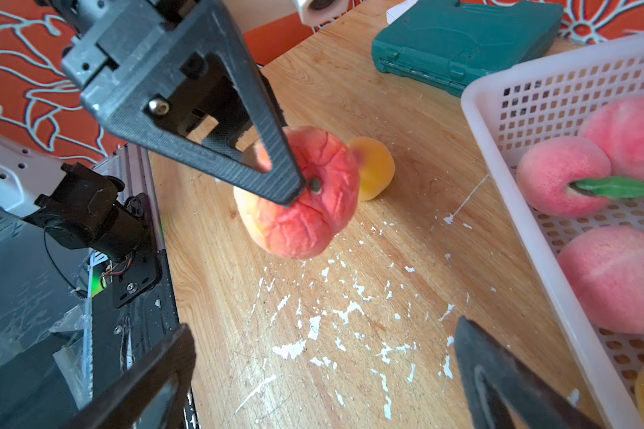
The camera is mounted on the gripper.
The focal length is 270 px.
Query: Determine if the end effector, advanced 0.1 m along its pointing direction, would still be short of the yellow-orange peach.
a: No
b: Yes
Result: b
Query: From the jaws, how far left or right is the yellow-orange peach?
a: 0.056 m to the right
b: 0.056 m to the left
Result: a
